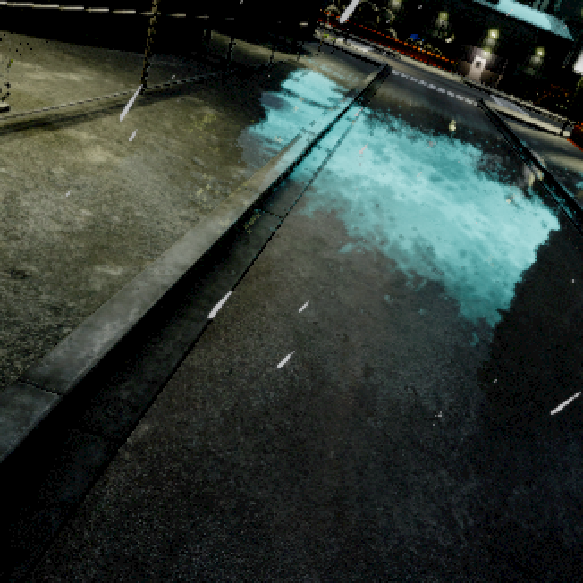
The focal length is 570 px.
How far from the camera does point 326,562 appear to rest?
3.53 meters

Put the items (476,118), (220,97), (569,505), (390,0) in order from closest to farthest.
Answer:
1. (569,505)
2. (220,97)
3. (476,118)
4. (390,0)

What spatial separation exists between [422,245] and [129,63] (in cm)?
865

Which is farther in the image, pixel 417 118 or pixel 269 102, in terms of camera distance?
pixel 417 118

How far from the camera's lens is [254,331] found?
5.60 metres

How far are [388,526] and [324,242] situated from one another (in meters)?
4.86

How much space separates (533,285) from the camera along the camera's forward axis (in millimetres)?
9366

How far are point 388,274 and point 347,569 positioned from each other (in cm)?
487

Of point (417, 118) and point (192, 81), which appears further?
point (417, 118)

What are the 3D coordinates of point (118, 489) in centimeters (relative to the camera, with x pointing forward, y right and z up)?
(361, -104, -122)

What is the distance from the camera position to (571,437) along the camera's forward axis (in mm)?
5579

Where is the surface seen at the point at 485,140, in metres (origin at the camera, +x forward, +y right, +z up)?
(23.86, 8.35, 6.44)

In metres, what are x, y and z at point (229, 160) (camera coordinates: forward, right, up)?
(10.65, -1.07, 2.39)

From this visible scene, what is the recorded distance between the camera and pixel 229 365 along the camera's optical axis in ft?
16.4

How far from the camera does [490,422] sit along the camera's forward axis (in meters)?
5.39

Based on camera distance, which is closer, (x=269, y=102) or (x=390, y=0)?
(x=269, y=102)

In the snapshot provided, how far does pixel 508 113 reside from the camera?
38129mm

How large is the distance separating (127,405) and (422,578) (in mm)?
2329

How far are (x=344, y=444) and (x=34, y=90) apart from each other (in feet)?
27.0

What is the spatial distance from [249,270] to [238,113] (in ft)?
25.4

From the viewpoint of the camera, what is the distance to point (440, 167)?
15.7 meters

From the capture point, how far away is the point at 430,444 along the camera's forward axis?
484cm

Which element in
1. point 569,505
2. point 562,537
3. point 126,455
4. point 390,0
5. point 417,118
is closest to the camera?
point 126,455
